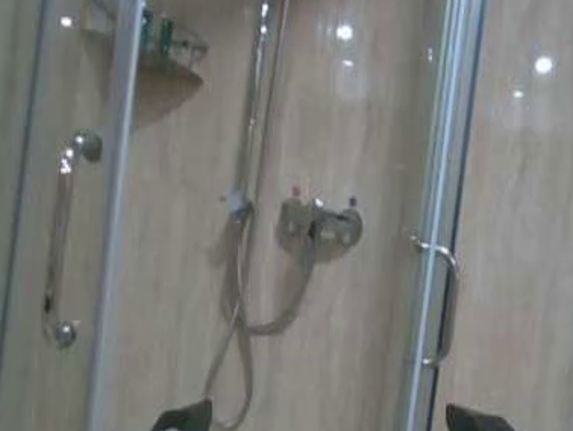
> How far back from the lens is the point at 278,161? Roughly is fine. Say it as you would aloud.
four feet
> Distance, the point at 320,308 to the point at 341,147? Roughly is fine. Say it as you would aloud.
one foot
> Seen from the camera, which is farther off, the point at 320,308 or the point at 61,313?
the point at 320,308
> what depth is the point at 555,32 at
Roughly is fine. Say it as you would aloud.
four feet
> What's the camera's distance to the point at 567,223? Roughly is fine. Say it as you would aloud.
four feet
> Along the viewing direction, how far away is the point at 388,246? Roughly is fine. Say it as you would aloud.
four feet
